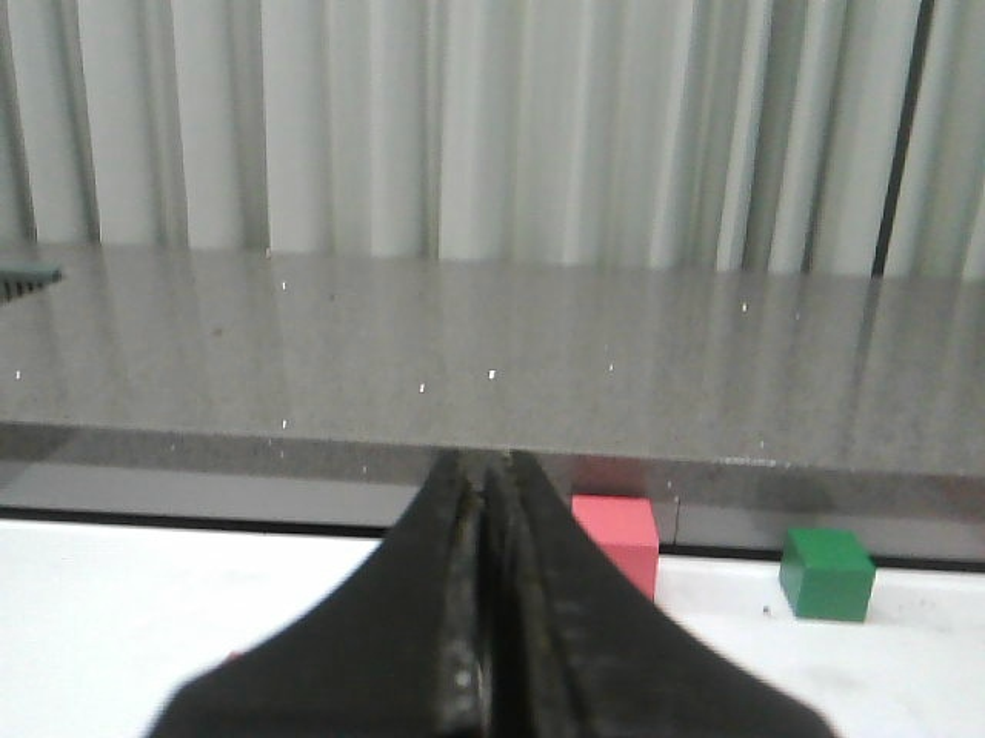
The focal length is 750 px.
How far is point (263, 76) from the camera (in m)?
1.12
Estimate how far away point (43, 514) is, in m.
0.66
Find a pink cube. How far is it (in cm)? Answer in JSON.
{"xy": [621, 523], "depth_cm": 56.3}
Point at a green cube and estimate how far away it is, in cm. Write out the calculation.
Position in the image: (825, 568)
Opposite edges: (780, 570), (872, 577)
Apparent span = √((872 − 780)² + (577 − 570)²) = 92 px
Actual span ≈ 6.5 cm
Depth = focal length × actual span ÷ apparent span = 750 × 6.5 ÷ 92 = 53.0 cm
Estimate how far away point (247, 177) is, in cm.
122.7
